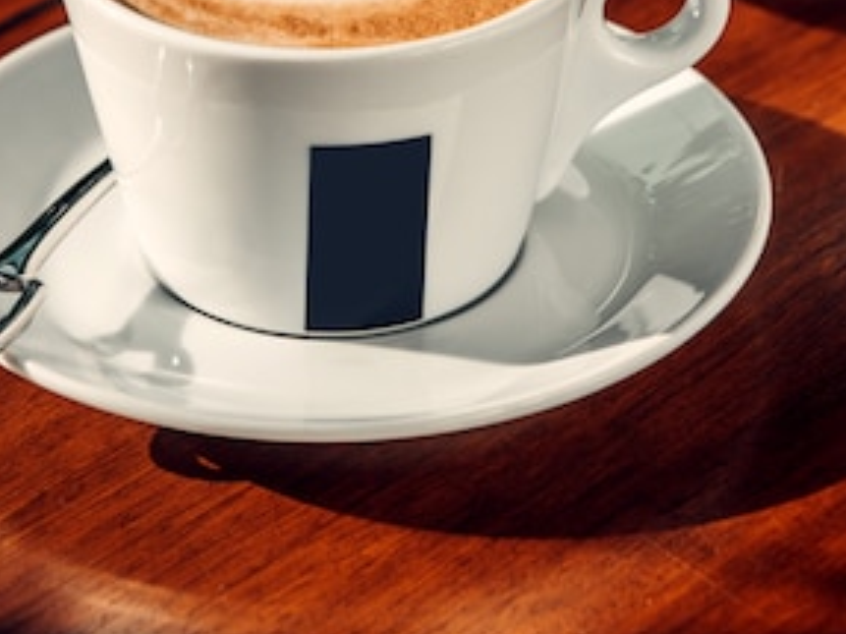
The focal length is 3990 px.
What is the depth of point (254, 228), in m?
0.69
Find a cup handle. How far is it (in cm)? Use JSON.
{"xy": [626, 48], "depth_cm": 72.9}
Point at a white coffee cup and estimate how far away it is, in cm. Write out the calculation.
Location: (349, 45)
Edges: (84, 63), (720, 28)
Size in pixels = sqrt((720 - 84)^2 + (63 - 28)^2) = 637 px
Actual size: about 11.2 cm
Distance = focal length * actual size / size in pixels = 3990 * 11.2 / 637 = 70.2 cm
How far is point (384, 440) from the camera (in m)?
0.70
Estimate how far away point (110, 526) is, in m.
0.68
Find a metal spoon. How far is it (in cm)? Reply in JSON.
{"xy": [1, 278], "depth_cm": 69.4}
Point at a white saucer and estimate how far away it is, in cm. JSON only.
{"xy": [431, 378], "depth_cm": 69.2}
